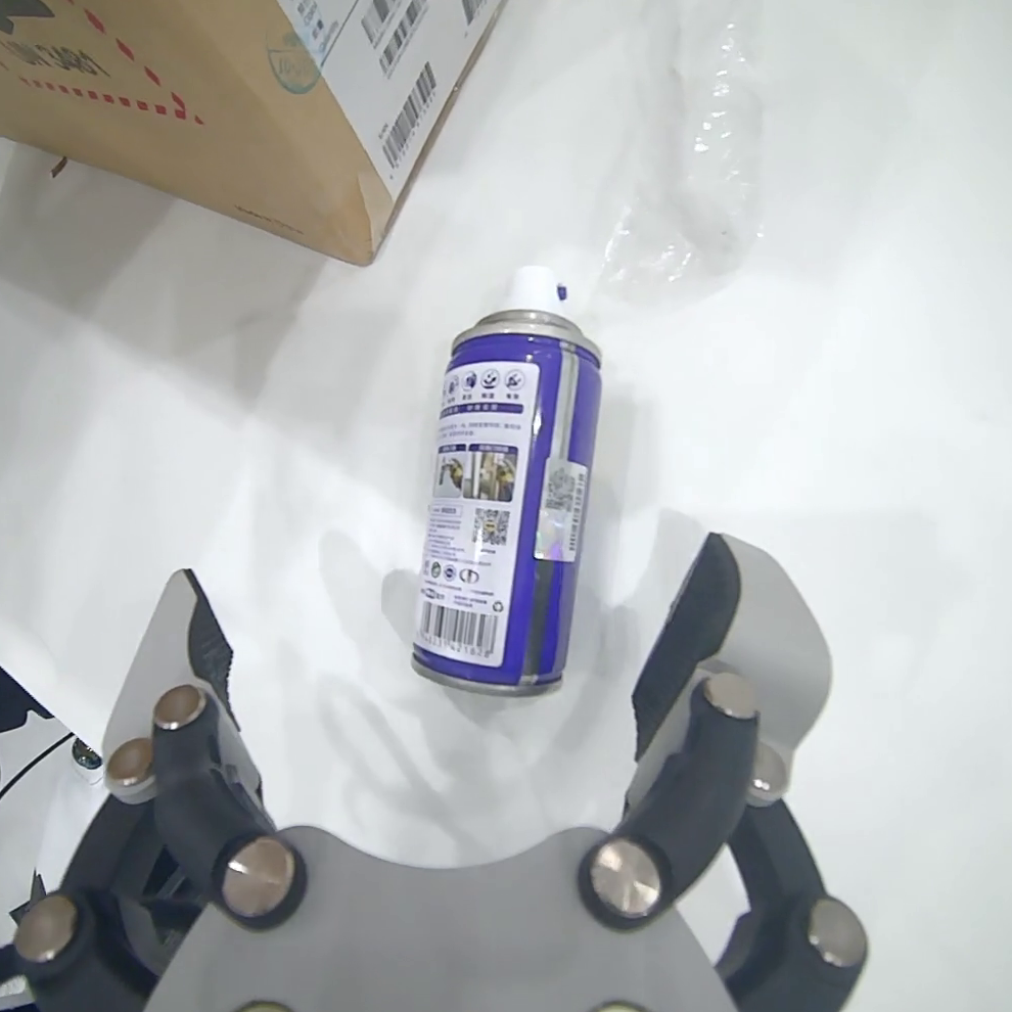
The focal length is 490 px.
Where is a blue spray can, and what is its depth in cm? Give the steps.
Location: (505, 513)
Endpoints: (434, 479), (588, 497)
Size in the image = sqrt((588 - 434)**2 + (497 - 479)**2) = 155 px
Real size ~ 4.4 cm
Distance from the camera = focal length * real size / size in the image = 490 * 4.4 / 155 = 13.9 cm
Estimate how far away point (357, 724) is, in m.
0.184
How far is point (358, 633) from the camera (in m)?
0.184
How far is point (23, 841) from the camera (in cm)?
88.1
